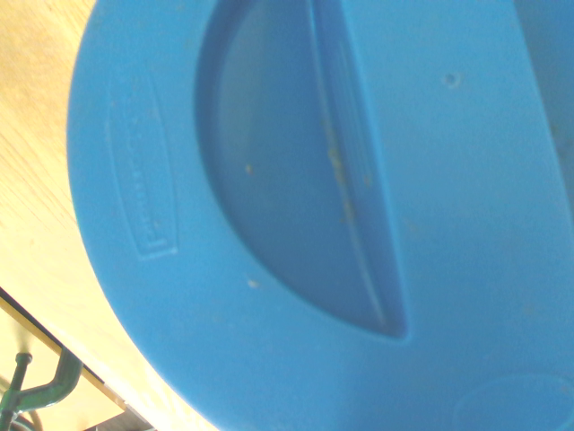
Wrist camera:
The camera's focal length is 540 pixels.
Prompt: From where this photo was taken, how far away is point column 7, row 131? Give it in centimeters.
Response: About 33.9cm from the camera.

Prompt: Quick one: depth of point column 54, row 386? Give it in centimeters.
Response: Close to 62.7cm.

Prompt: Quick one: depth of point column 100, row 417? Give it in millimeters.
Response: Around 810mm.

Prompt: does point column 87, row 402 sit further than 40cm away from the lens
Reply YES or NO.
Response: YES

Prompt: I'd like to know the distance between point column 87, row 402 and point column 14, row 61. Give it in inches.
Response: It comes to 23.7in.

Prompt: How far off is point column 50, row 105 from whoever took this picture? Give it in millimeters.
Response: Somewhere near 333mm.

